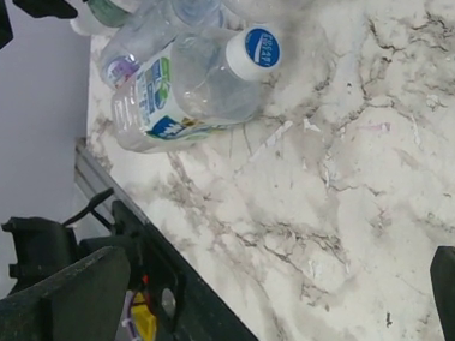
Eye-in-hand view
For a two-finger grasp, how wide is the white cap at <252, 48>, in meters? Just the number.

0.034

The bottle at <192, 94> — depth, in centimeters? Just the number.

33.8

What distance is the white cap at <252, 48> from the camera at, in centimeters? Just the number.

31.0

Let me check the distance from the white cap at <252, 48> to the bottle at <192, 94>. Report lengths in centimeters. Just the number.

5.5

